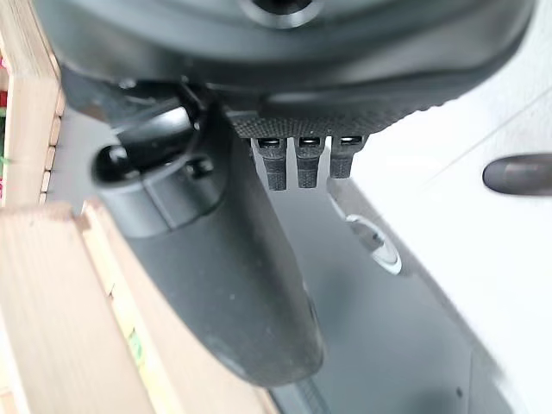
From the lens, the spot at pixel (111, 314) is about 214 mm away.
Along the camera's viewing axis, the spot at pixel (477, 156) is 434 mm out.
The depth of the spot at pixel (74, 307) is 203 mm.
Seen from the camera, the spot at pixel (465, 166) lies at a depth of 445 mm.
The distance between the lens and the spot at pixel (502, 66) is 54 mm.
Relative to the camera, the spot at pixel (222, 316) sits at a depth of 70 mm.
